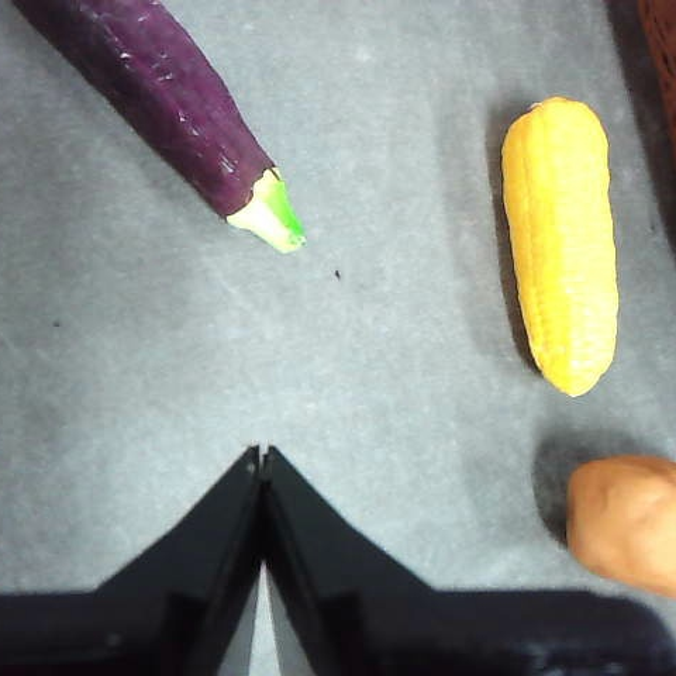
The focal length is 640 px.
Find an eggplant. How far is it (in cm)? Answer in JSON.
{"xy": [159, 92], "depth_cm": 23.1}
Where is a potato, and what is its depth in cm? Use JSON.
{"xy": [638, 526], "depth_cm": 25.5}
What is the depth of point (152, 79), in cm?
23.1
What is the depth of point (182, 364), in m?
0.25
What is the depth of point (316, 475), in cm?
26.0
